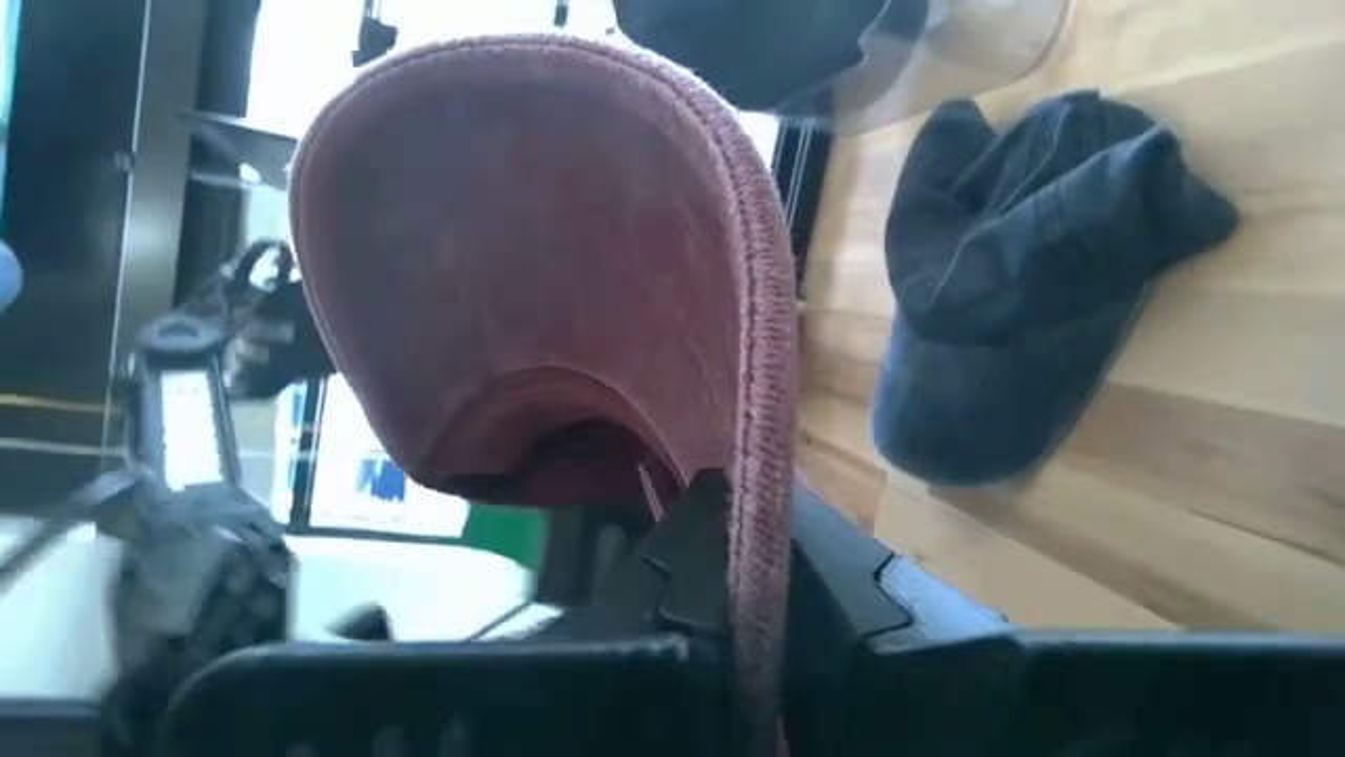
Operator: Range to the hat at (1047, 211) in centimetres? A rough figure will do.
Robot: Approximately 28 centimeters
Operator: I'd like to know the width of the hat at (1047, 211). I need it in centimetres. A rough figure will do.
Robot: Approximately 20 centimeters
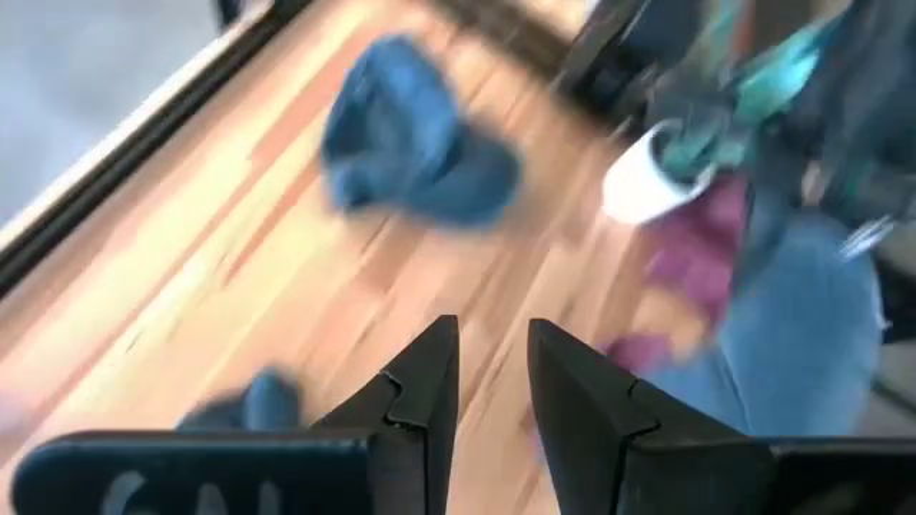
Operator: Range to the blue hat in centimetres? A rough figure will do.
Robot: Approximately 49 centimeters
Operator: I'd like to know the width of the blue hat. I need it in centimetres. A rough figure will do.
Robot: Approximately 20 centimeters
